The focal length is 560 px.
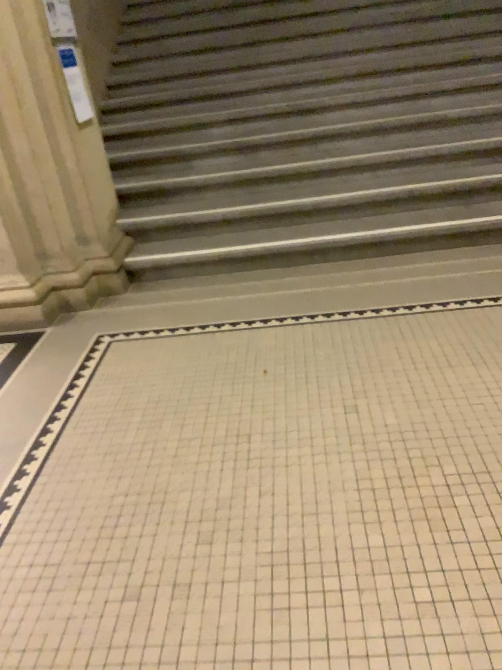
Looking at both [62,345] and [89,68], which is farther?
[89,68]

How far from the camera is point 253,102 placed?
441cm

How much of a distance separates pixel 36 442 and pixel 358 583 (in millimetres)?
1339

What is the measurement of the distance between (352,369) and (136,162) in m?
2.61

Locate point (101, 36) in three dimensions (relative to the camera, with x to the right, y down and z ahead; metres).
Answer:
(-1.22, -2.40, 4.63)

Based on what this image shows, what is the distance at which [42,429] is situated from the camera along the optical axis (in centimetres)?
224

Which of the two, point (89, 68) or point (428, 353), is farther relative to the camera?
point (89, 68)

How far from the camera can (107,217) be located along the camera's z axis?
348 cm

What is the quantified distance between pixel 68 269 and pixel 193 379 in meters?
1.27

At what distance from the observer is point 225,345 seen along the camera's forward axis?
2.66 m

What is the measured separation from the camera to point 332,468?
6.03 ft

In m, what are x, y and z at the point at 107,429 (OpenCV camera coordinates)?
(-0.56, 0.40, 2.19)

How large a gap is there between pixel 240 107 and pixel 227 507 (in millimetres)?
3496

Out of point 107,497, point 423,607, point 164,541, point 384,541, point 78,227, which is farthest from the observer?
point 78,227

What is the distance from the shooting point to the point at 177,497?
5.94 ft

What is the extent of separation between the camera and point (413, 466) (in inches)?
70.6

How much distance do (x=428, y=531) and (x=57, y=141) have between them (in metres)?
2.71

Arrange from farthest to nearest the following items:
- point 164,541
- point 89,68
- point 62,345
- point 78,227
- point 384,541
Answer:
point 89,68 > point 78,227 > point 62,345 > point 164,541 > point 384,541

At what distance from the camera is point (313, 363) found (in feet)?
7.96

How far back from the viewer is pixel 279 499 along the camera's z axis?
175 centimetres

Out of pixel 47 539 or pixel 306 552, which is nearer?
pixel 306 552

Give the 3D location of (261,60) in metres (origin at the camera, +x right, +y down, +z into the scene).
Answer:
(0.10, -2.20, 4.62)

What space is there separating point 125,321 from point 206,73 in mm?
2596
